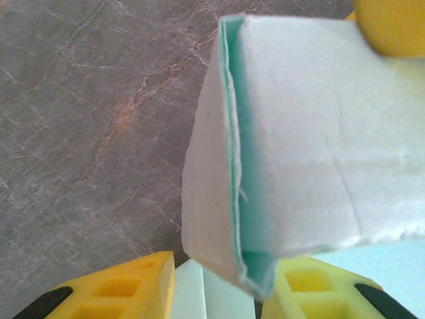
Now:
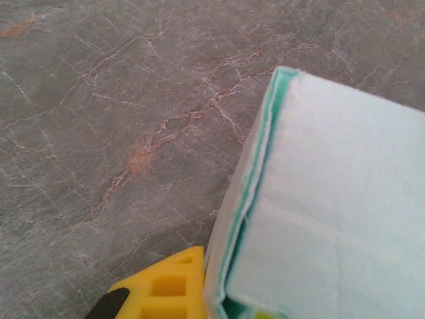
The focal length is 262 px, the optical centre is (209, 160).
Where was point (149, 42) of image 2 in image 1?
[120, 3]
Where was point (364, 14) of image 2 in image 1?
out of view
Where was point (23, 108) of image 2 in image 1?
[12, 89]
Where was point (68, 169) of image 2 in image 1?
[60, 136]
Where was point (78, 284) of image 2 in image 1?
[83, 232]
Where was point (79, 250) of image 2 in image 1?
[80, 205]
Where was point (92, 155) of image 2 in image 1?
[80, 121]
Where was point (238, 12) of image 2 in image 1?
out of view
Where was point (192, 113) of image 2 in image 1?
[171, 67]
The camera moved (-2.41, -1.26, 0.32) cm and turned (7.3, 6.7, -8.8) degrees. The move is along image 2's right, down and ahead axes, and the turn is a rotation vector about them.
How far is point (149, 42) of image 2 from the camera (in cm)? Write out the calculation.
Same point in image 1: (120, 3)
Lens distortion: small
With the camera's turn undone = (120, 3) rotated by (-7.3, -6.7, 8.8) degrees = (114, 27)
Shift in x = 114 - 149 = -35 px
Pixels from centre = 114 - 209 = -95 px
Depth = (focal length · move right - pixels from centre · move ahead) / shift = (262 · (-2.41) - (-95) · 0.32) / (-35) = (-631.42 - (-30.4)) / (-35) = -601.02 / (-35) = 17.2 cm
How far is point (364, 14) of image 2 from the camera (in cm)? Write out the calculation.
Same point in image 1: out of view, so can't triangulate
Depth ≈ 28.9 cm
